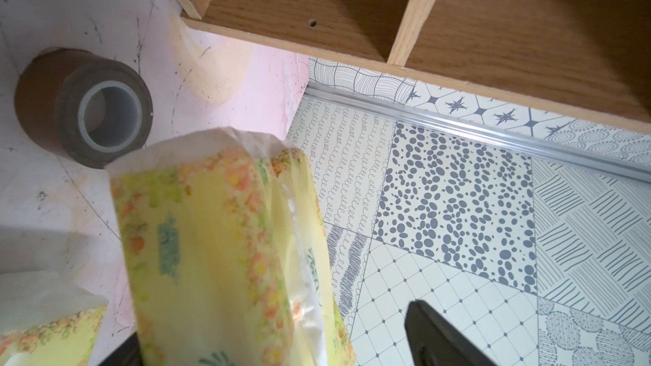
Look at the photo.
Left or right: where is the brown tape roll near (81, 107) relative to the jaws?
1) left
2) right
1) left
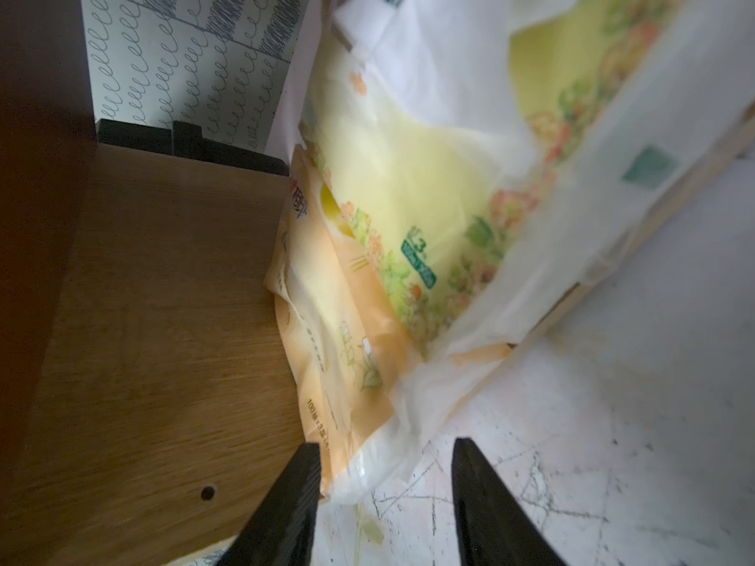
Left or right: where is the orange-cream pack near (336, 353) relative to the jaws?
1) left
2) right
1) left
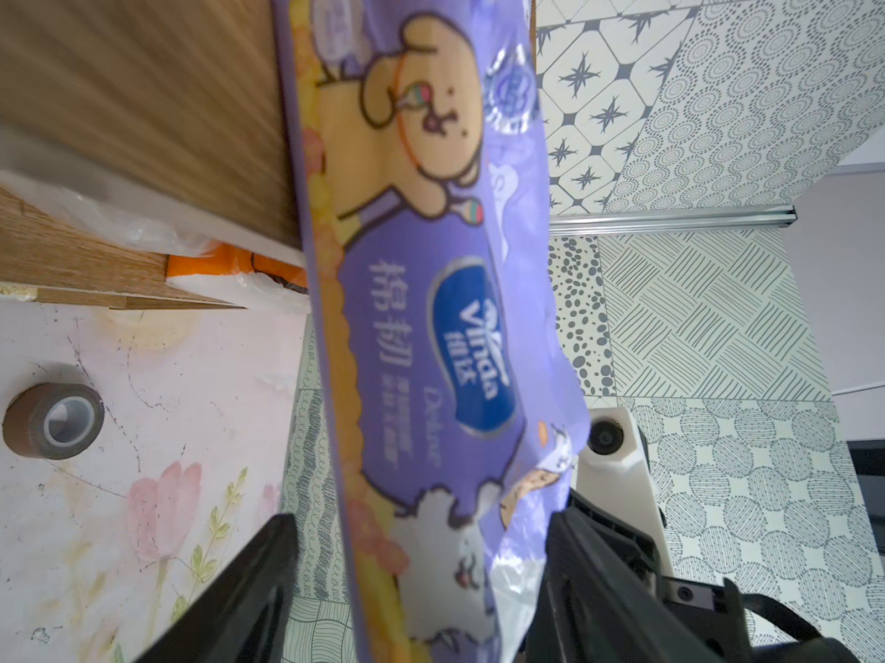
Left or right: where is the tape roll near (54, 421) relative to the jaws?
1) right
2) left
2) left
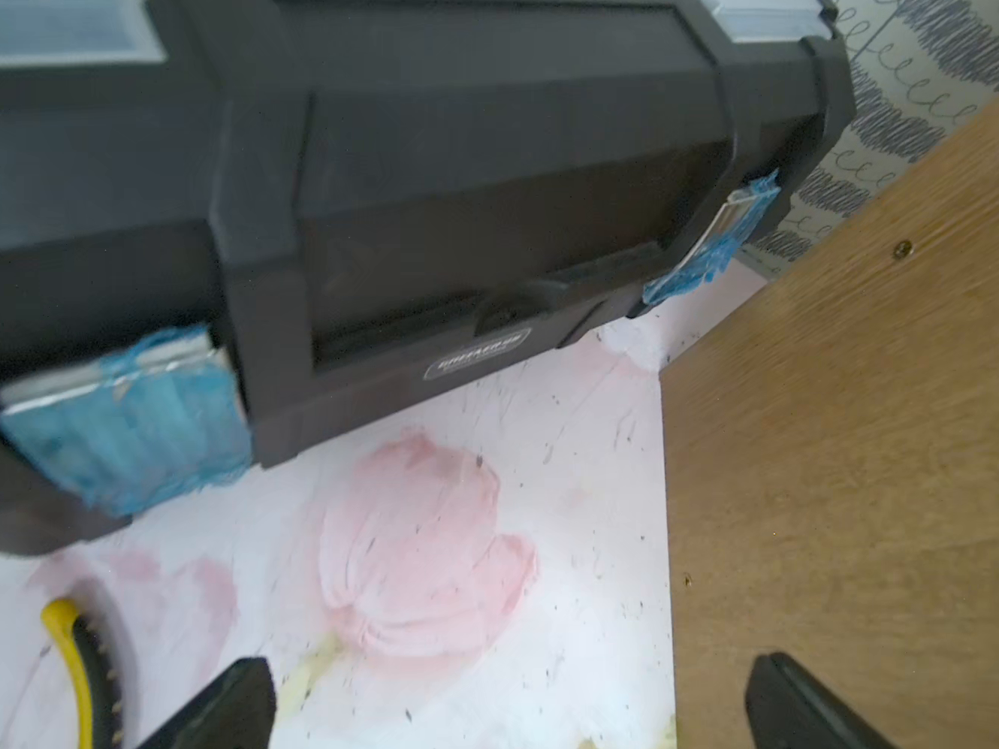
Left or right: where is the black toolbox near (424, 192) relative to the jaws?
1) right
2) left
2) left
